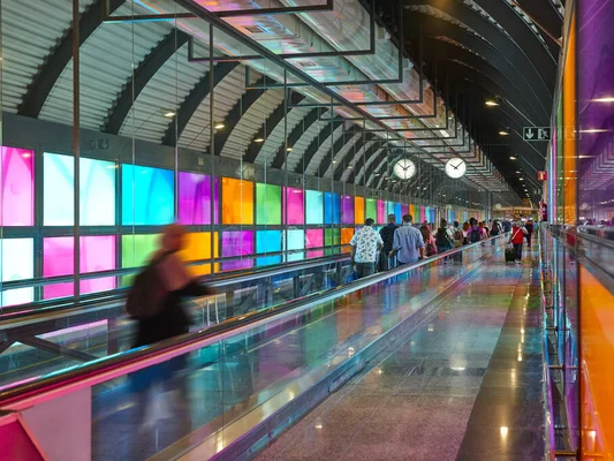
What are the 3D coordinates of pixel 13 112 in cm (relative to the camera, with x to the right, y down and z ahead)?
(-272, -109, 721)

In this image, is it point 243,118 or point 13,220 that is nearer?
point 13,220

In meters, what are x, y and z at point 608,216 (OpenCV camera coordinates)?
(0.69, -0.03, 1.78)

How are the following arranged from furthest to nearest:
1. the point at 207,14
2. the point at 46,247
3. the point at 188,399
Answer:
the point at 207,14
the point at 46,247
the point at 188,399

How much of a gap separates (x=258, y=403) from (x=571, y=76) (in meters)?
3.04

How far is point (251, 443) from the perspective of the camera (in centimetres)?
519

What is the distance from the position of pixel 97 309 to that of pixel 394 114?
12465mm

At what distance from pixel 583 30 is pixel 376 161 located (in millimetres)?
21819

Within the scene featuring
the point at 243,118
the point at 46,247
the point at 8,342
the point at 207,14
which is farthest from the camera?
the point at 243,118

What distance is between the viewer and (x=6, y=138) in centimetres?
706

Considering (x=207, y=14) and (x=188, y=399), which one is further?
(x=207, y=14)

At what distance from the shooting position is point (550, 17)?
10877mm

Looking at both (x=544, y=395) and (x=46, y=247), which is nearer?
(x=544, y=395)

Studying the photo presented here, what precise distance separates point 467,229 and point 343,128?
42.6ft

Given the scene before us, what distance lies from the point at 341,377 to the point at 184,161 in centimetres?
433

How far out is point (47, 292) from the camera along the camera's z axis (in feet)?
24.0

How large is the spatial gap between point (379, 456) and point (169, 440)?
1566 mm

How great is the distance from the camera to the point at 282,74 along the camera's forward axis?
536 inches

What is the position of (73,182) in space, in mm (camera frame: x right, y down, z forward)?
(-2306, -471, 7683)

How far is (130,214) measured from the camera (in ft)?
30.2

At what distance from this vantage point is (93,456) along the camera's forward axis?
3187 millimetres

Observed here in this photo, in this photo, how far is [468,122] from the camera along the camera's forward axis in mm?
35069

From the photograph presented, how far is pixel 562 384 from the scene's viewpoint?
4876mm
